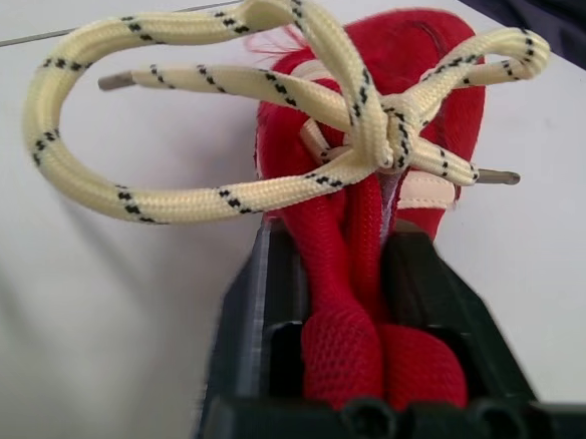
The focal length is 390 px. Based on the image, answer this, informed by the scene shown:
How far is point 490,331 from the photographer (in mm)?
63

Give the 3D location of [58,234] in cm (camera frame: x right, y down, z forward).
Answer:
(-6.9, 0.4, 11.2)

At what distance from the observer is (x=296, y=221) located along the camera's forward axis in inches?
2.75

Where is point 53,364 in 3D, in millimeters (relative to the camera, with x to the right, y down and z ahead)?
(-58, 35, 93)

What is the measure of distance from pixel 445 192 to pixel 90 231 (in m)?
0.10

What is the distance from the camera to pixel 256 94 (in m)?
0.07

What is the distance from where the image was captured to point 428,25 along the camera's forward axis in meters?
0.11

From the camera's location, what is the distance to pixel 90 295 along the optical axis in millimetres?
104

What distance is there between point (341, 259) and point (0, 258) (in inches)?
3.85

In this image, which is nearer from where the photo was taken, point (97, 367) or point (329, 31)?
point (329, 31)

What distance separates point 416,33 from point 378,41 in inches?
0.44

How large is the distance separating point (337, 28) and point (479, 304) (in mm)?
51

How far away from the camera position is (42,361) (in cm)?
9.3

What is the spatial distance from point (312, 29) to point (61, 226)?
3.71 inches

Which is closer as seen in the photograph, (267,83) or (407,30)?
(267,83)

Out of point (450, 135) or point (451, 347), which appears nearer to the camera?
point (451, 347)

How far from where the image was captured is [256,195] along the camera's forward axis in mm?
62

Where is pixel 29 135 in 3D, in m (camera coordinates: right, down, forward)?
(-0.042, -0.014, 0.061)

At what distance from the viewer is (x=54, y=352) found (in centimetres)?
9.5

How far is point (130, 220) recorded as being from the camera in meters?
0.06
